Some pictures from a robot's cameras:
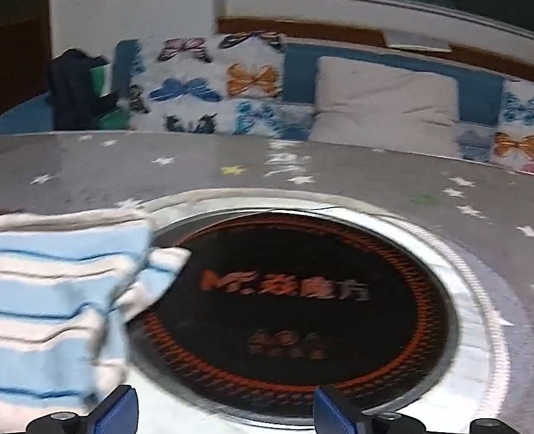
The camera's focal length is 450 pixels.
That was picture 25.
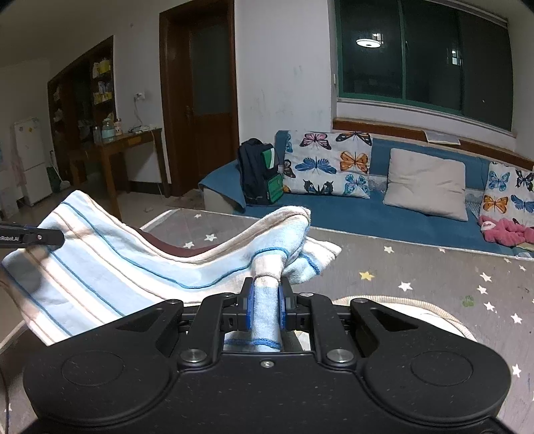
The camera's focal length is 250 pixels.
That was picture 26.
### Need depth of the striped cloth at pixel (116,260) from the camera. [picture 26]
Close to 21.5 cm.

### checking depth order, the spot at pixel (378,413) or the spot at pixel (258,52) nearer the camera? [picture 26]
The spot at pixel (378,413) is closest.

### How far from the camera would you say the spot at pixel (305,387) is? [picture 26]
Estimated at 4.6 cm.

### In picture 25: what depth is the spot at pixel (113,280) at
About 24.6 cm.

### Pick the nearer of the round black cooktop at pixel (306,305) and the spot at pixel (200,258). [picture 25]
The round black cooktop at pixel (306,305).

